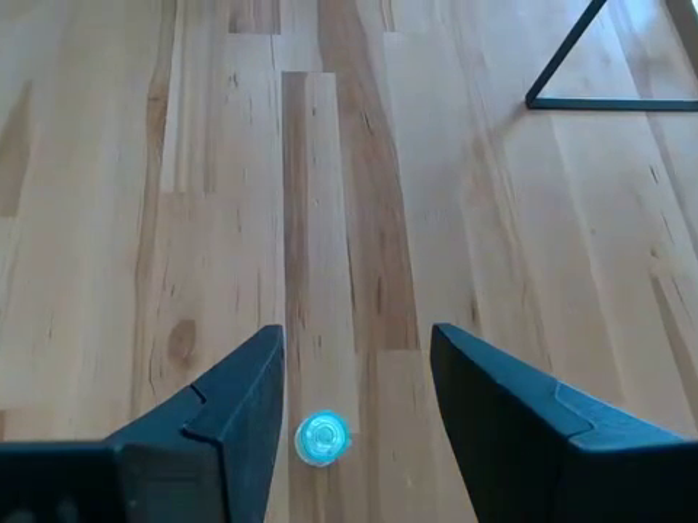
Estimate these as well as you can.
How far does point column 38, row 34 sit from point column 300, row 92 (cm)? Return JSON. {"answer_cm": 21.9}
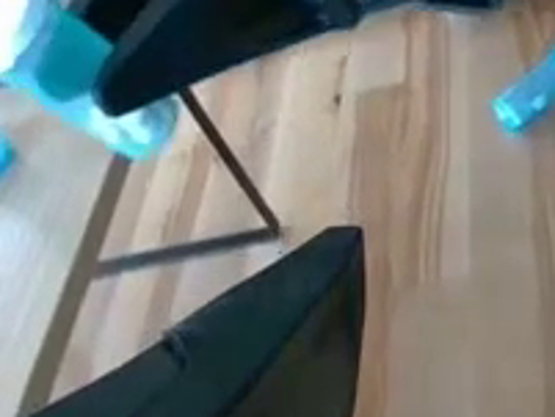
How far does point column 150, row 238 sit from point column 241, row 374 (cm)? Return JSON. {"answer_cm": 52.8}
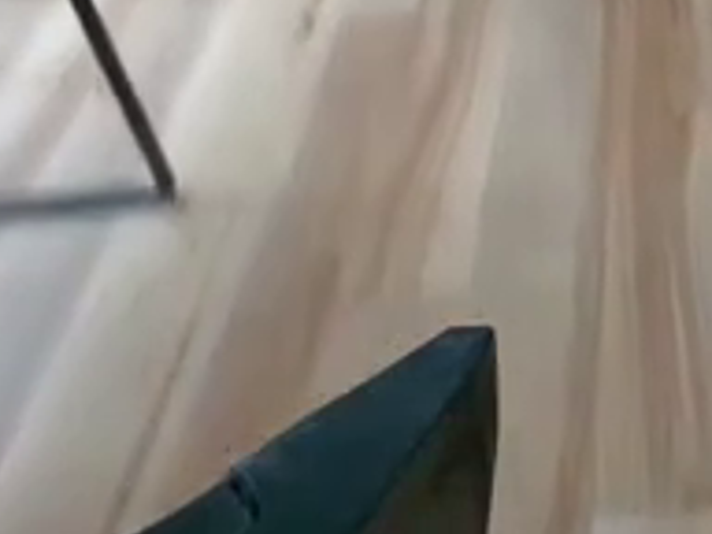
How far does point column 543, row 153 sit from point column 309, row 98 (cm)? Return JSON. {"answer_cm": 10.9}
